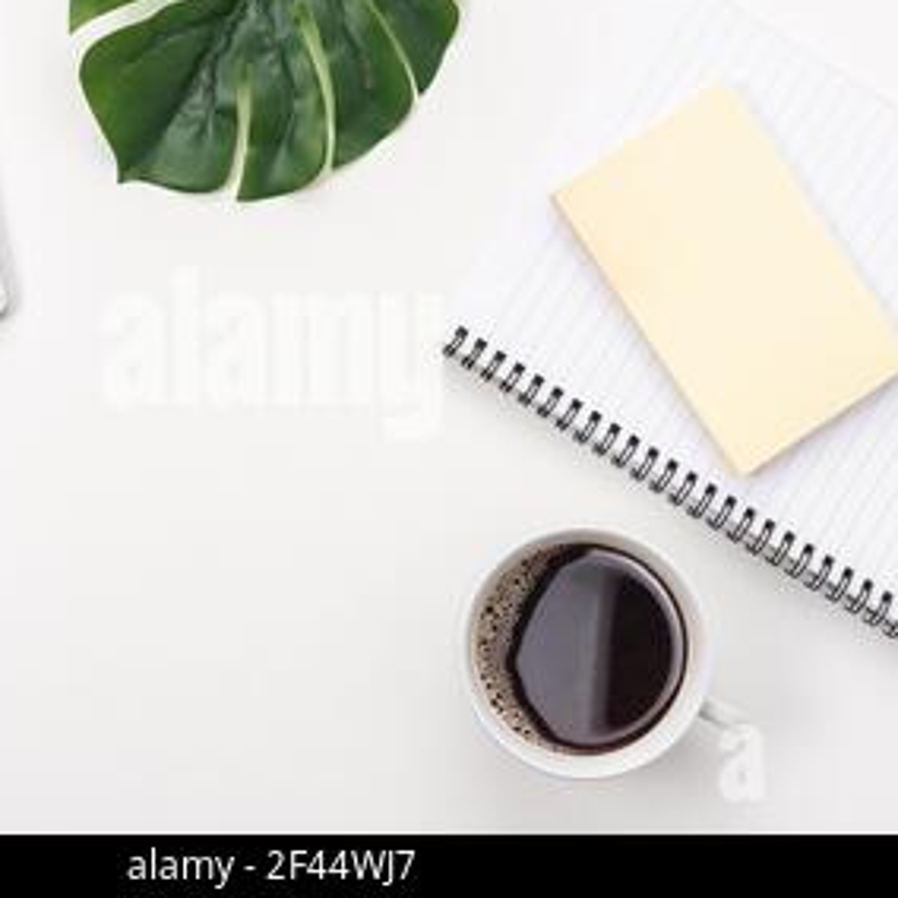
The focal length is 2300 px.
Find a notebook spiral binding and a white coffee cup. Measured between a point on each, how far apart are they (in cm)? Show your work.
Notebook spiral binding: pixel (713, 507), depth ≈ 86.3 cm
White coffee cup: pixel (684, 697), depth ≈ 82.4 cm
Difference in the image plane ≈ 6.8 cm
Depth difference = 86.3 − 82.4 = 3.9 cm
Distance = √(difference in the image plane² + depth difference²) = √(6.8² + 3.9²) = 7.8 cm
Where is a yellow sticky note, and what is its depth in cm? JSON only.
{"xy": [735, 279], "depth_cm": 85.5}
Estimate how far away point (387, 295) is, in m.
0.873
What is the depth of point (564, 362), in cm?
86.3
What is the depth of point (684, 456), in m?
0.861
